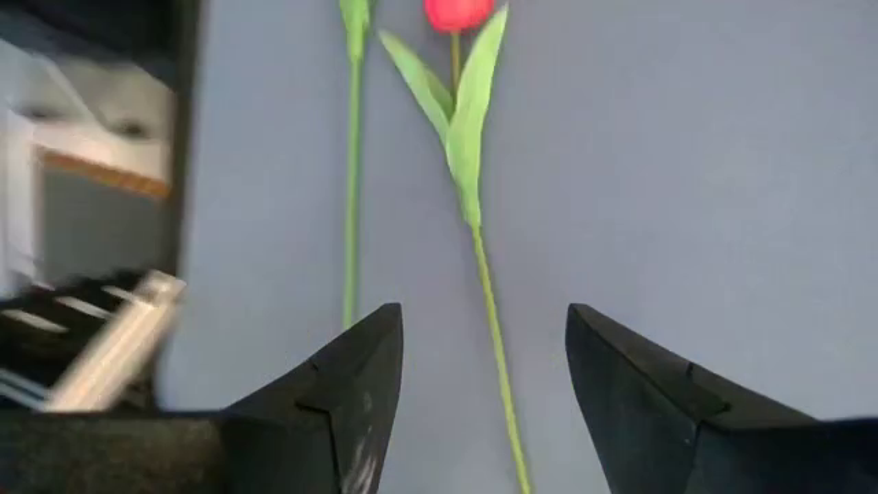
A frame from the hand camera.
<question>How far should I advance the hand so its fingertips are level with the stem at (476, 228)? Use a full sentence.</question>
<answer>Looking down the gripper's axis, the fingertips are behind the stem at (476, 228) by 11.8 cm.</answer>
